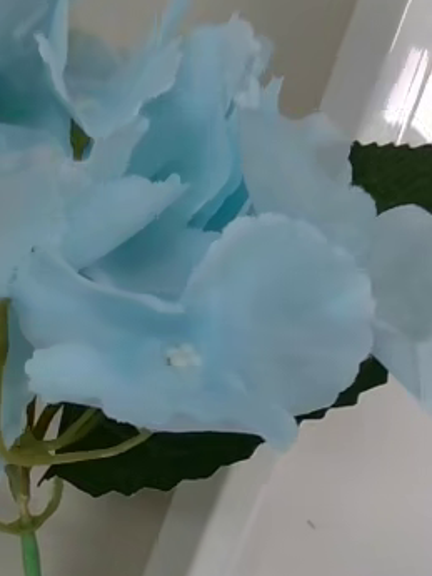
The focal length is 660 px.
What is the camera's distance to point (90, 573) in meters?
0.187

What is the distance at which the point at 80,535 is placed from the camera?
18.4cm

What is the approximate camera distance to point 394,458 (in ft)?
0.676

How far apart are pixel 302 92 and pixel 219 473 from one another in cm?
10.1

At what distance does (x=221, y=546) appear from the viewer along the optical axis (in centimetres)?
16.7

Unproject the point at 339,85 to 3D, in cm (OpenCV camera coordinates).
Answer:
(3.2, -5.1, 17.5)

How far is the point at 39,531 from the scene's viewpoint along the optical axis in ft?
0.595

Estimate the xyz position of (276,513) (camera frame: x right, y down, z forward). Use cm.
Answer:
(1.9, 7.1, 20.0)

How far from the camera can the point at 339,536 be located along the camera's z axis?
0.207 meters

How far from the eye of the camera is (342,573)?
0.210 meters

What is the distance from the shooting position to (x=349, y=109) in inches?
6.58

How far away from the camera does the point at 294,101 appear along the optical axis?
17.6 cm

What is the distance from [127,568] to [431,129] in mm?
155

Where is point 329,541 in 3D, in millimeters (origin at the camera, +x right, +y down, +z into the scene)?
(37, 83, 206)

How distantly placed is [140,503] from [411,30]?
0.464 ft
